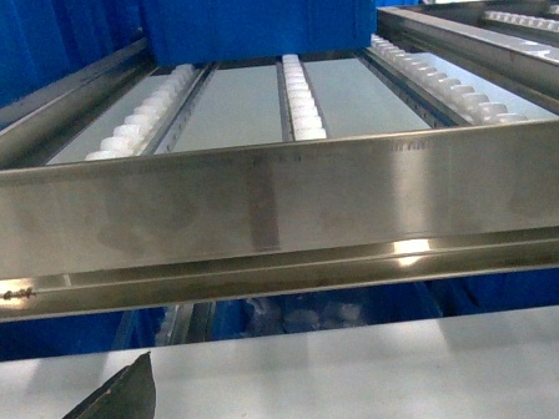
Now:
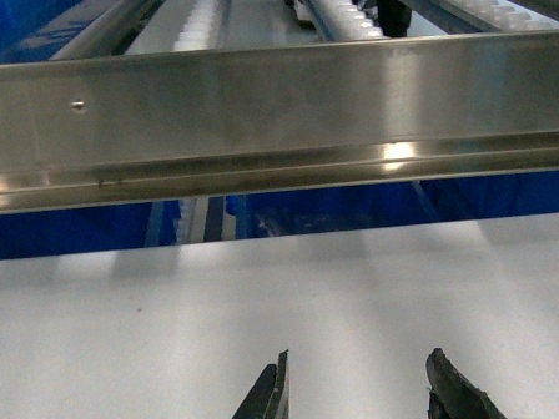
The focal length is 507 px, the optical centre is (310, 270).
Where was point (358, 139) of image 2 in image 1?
[276, 247]
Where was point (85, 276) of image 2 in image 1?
[0, 389]
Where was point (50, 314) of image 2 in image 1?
out of view
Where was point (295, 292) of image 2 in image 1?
[223, 410]
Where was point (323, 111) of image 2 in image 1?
[231, 220]
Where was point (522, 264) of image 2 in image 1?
[485, 374]
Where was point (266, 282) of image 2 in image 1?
[193, 397]
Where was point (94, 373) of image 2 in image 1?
out of view
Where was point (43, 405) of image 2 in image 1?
out of view
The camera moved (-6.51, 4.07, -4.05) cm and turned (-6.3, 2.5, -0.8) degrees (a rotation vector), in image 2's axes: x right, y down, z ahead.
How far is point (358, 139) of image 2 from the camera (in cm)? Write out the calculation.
Same point in image 1: (276, 247)
Lens distortion: small
Corrected for the turn = (276, 247) rotated by (6.3, -2.5, 0.8) degrees = (254, 190)
Shift in x = 254 - 358 = -104 px
Pixels from centre = 254 - 310 = -56 px
Depth = (focal length × move right - pixels from centre × move ahead) / shift = (507 × (-6.51) - (-56) × (-4.05)) / (-104) = (-3300.57 - 226.8) / (-104) = -3527.37 / (-104) = 33.9 cm
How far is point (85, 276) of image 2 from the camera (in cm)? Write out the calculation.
Same point in image 1: (0, 389)
Lens distortion: small
Corrected for the turn = (0, 389) rotated by (6.3, -2.5, 0.8) degrees = (-26, 329)
Shift in x = -26 - 85 = -111 px
Pixels from centre = -26 - 310 = -336 px
Depth = (focal length × move right - pixels from centre × move ahead) / shift = (507 × (-6.51) - (-336) × (-4.05)) / (-111) = (-3300.57 - 1360.8) / (-111) = -4661.37 / (-111) = 42.0 cm
